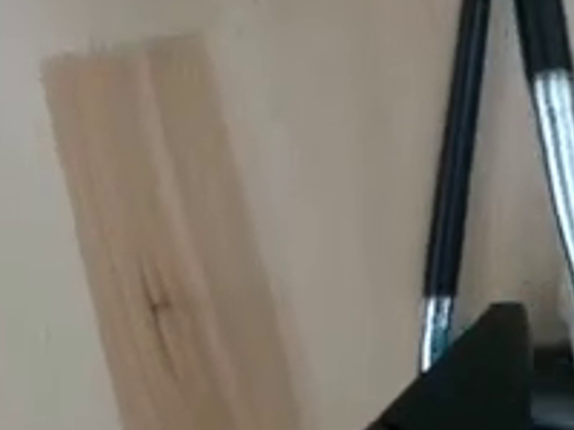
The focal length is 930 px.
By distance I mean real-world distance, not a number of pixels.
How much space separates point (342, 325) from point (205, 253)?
0.114 ft

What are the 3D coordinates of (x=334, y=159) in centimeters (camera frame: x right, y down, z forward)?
(1.1, -1.3, 21.2)

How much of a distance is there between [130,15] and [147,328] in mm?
70

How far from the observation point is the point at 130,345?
0.726 feet

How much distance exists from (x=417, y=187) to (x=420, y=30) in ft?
0.117

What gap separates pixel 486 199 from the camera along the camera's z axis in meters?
0.206

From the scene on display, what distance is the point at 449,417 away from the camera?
0.247 ft

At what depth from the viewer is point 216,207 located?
0.713 feet

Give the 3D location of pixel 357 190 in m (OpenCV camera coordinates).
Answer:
(0.016, -0.005, 0.212)

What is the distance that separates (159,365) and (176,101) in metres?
0.059

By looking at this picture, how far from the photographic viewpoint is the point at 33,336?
225 millimetres

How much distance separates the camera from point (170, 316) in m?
0.220

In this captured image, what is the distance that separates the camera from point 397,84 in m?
0.210

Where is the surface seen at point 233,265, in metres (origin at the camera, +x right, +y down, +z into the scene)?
(-0.011, 0.011, 0.217)

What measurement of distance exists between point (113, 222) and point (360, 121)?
0.059 metres

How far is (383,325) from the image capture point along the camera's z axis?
8.30 inches

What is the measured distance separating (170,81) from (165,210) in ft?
0.095

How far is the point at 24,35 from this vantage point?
225 millimetres
